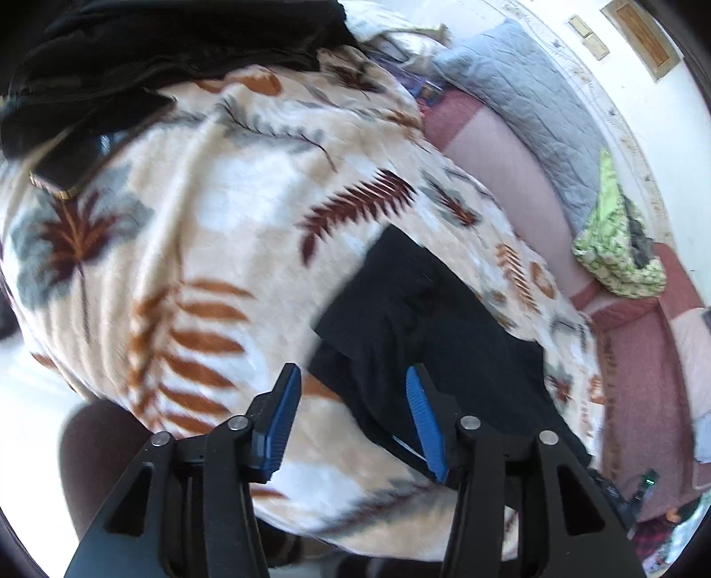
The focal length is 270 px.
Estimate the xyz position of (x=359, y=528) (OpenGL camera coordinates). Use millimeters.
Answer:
(4, -163, -141)

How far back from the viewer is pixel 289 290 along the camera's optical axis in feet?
0.581

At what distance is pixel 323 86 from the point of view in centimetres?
37.9

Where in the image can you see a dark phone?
[88, 160]

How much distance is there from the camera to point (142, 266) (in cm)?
12.6

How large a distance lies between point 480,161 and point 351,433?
0.669 metres

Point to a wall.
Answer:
[643,111]

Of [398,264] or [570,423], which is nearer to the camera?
[398,264]

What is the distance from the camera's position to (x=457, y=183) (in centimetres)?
47.9

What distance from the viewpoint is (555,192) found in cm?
54.8

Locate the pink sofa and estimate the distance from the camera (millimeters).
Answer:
(497, 164), 556 millimeters

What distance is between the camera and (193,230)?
0.501 ft

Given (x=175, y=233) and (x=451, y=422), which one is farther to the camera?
(x=175, y=233)

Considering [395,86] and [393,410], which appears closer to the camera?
[393,410]

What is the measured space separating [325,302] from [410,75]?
2.121 ft

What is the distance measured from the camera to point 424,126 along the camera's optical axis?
0.574m

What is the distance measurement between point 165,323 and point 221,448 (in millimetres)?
102

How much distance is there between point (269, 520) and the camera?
0.431ft

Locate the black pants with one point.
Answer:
[427, 329]

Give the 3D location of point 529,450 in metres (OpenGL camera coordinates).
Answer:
(0.054, -0.047, -0.061)

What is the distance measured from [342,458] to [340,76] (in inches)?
24.37
